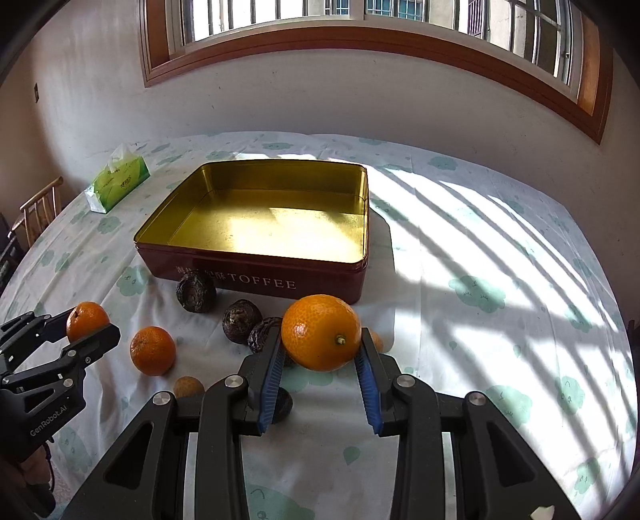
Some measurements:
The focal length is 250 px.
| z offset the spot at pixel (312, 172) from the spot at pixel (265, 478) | 18.7 cm |
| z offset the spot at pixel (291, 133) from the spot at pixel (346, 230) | 22.2 cm |
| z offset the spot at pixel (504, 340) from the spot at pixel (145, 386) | 2.5 cm |
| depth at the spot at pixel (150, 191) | 36.8 cm |
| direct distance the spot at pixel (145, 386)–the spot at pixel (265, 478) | 12.5 cm |
